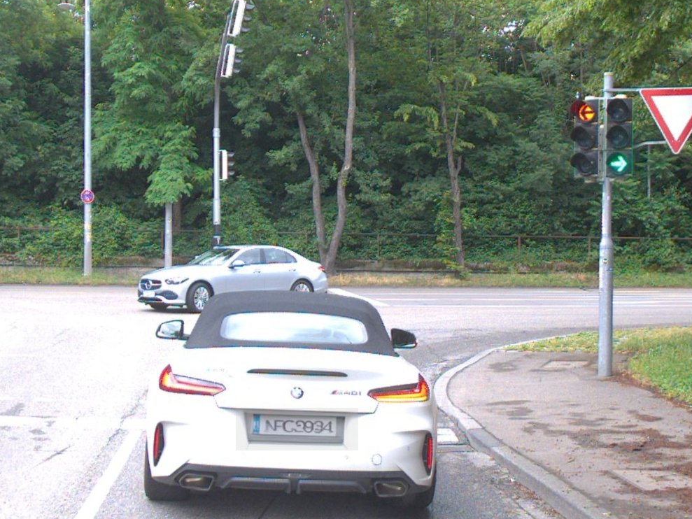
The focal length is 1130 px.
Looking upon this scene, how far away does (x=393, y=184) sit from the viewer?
40786 millimetres

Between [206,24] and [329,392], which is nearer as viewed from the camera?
[329,392]

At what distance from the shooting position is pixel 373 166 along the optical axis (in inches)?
1559

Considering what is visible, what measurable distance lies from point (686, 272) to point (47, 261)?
22.2m

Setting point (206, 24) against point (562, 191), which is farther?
point (206, 24)

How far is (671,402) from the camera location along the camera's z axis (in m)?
11.5

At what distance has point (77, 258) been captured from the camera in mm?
38355

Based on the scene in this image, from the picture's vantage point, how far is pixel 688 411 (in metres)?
11.0

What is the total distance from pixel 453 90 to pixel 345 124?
437 centimetres

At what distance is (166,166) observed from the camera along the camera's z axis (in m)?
38.0

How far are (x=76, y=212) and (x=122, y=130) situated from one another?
355 centimetres

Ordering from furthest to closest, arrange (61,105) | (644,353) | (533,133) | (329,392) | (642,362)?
1. (61,105)
2. (533,133)
3. (644,353)
4. (642,362)
5. (329,392)

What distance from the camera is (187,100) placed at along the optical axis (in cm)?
3911

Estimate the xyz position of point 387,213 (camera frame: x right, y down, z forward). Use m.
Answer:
(1.45, -1.53, 39.85)

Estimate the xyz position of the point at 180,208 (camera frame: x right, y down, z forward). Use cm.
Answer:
(-591, -175, 3997)

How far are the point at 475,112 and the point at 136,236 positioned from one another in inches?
493

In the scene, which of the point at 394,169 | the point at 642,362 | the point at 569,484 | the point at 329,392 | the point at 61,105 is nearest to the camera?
the point at 329,392

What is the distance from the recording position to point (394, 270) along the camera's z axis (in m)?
39.5

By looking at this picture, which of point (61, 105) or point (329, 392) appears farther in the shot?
point (61, 105)

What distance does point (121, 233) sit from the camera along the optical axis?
38968mm

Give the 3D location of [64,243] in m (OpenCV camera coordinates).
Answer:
(-9.77, -0.53, 38.69)

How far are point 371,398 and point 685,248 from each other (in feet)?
123

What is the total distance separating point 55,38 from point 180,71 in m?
4.99
